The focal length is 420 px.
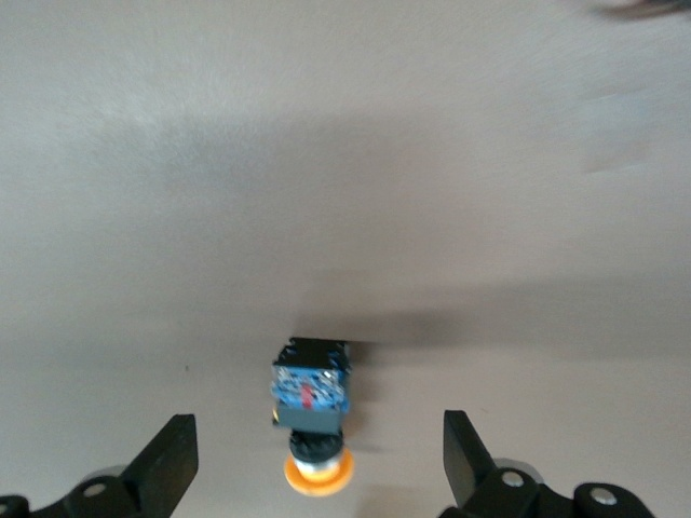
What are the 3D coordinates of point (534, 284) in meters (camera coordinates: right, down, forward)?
(0.086, 0.010, 0.193)

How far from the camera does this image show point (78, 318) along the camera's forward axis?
254 millimetres

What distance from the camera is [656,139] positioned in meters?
0.163

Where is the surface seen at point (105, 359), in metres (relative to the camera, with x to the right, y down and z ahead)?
(-0.154, 0.061, 0.262)

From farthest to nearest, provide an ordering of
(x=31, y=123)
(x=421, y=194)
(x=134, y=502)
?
(x=31, y=123) > (x=421, y=194) > (x=134, y=502)

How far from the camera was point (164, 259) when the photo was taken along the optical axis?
22.7 cm

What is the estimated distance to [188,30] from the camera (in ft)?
0.596

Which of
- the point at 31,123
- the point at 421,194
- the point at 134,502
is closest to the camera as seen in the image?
the point at 134,502

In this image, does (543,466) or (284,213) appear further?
(543,466)

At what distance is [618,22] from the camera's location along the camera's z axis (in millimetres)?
152

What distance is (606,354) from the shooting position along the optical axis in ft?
0.654

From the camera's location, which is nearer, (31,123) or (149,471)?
(149,471)

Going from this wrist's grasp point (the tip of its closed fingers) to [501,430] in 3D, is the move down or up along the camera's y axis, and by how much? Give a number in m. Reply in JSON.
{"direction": "down", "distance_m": 0.028}

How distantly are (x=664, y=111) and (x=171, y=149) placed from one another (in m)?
0.213

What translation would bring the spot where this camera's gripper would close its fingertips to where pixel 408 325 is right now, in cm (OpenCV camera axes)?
(4.1, -3.1, 5.0)

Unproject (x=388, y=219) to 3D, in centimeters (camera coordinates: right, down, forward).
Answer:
(1.8, -2.1, 19.6)

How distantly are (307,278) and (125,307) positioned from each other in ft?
0.375

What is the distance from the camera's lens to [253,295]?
22.5 centimetres

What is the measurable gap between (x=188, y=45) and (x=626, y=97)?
0.601 feet

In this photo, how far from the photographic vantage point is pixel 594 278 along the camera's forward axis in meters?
0.187

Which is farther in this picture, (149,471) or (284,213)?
(284,213)

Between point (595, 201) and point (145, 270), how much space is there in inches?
8.93

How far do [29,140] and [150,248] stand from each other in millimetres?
82

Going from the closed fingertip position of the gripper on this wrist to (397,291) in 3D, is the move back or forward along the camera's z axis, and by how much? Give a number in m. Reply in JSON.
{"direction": "forward", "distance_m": 0.044}

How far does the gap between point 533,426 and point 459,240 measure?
112 mm

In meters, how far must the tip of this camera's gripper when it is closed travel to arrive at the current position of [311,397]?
0.043

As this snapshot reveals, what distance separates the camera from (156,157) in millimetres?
206
